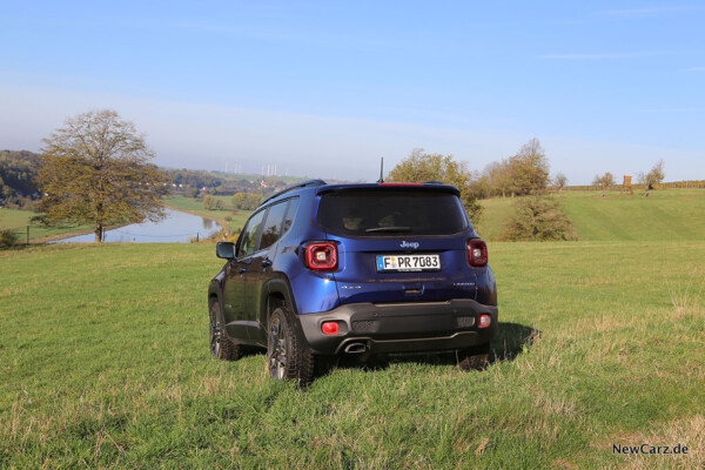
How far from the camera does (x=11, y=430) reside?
408 cm

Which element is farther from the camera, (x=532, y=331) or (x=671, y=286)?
(x=671, y=286)

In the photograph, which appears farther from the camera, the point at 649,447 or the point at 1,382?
the point at 1,382

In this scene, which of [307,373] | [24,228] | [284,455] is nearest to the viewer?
[284,455]

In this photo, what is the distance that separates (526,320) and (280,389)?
7.41 meters

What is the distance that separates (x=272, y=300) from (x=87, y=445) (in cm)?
238

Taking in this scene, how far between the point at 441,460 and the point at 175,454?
156 cm

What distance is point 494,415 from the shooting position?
4.20m

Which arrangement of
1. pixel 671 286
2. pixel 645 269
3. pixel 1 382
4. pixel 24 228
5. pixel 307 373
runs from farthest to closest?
pixel 24 228, pixel 645 269, pixel 671 286, pixel 1 382, pixel 307 373

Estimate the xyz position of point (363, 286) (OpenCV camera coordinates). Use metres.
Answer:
(0.09, 0.42, 5.05)

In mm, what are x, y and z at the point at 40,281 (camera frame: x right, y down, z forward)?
(-11374, 1692, 22547)

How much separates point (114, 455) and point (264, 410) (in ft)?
3.71

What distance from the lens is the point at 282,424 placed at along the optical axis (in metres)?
4.16

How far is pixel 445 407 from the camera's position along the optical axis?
4.48 meters

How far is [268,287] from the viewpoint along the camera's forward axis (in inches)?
228

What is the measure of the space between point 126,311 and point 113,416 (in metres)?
10.6

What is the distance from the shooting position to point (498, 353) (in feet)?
23.2

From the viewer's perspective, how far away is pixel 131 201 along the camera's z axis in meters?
56.0

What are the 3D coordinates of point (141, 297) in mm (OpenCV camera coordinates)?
(-5905, 1760, 17312)

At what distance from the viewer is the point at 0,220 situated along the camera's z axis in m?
45.1

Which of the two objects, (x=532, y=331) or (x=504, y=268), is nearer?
(x=532, y=331)

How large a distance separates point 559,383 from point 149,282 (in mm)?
19253

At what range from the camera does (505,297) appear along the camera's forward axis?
16.6 metres
